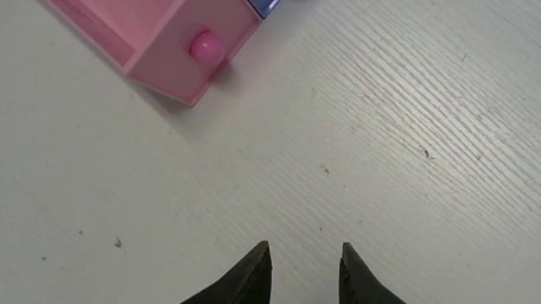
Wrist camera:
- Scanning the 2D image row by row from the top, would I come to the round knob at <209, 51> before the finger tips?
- Yes
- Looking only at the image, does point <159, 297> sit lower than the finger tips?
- Yes
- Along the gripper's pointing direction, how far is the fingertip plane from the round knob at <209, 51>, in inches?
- ~5.9 inches
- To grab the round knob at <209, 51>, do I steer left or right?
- Left
